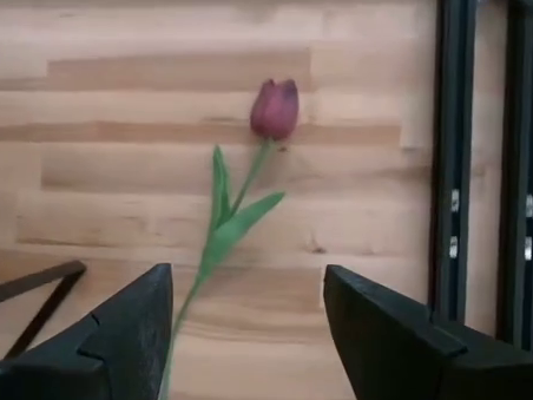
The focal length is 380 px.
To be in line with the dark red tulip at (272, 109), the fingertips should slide 3cm right.
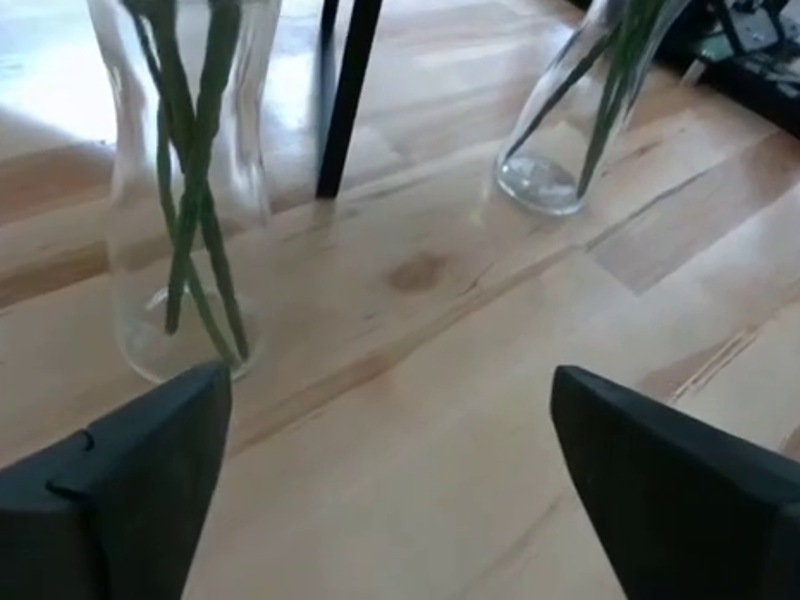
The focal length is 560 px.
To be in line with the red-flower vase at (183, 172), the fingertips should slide 6cm left.
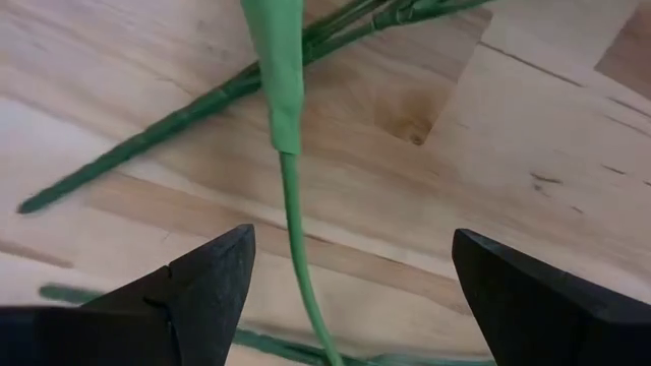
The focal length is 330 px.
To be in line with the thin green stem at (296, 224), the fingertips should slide 2cm left.
